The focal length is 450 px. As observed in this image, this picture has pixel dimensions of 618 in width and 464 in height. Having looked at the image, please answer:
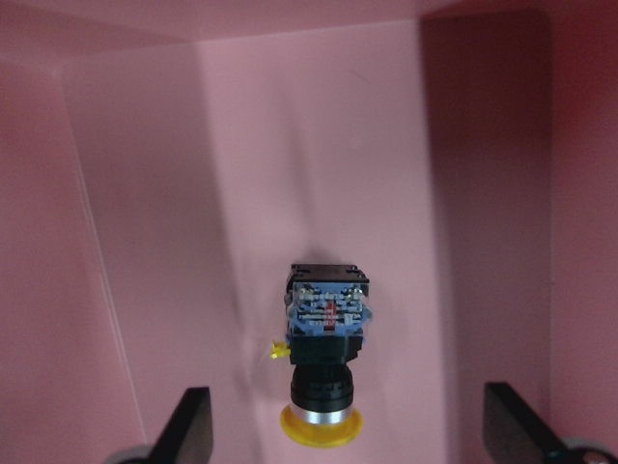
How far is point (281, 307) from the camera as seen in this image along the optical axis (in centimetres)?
21.9

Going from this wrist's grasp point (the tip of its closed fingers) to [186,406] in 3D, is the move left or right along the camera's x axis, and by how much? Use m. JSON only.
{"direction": "left", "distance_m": 0.048}

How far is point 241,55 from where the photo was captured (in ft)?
0.64

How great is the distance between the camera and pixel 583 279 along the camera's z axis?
0.21m

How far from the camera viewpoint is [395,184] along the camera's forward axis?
0.694 feet

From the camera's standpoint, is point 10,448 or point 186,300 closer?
point 10,448

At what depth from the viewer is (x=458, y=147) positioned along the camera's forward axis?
21.1 centimetres

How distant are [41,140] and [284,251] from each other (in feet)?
0.36

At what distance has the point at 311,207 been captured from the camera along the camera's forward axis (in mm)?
210

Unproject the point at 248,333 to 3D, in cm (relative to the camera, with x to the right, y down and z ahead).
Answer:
(-3.0, 4.9, 22.0)

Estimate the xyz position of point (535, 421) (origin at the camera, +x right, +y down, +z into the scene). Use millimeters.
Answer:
(60, 50, 118)

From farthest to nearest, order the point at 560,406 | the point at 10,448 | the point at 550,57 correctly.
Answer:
the point at 560,406
the point at 550,57
the point at 10,448

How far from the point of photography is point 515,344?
23.5 cm

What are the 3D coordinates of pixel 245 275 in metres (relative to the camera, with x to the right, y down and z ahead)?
(-0.031, 0.020, 0.214)

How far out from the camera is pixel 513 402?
0.13 m

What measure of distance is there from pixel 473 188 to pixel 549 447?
0.429ft

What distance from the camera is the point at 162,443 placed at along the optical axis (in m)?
0.11

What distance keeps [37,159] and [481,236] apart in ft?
0.65

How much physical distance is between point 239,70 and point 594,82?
0.501ft

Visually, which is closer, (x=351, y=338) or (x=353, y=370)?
(x=351, y=338)

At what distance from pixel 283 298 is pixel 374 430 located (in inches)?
3.53

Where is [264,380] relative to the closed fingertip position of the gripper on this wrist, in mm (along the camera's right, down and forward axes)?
(-35, 16, 66)

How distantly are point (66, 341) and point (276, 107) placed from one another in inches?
5.12

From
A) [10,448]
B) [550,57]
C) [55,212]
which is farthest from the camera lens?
[550,57]

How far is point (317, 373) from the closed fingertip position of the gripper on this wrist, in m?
0.04

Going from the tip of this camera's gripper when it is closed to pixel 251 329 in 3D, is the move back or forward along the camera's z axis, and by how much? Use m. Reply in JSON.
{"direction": "forward", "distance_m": 0.059}
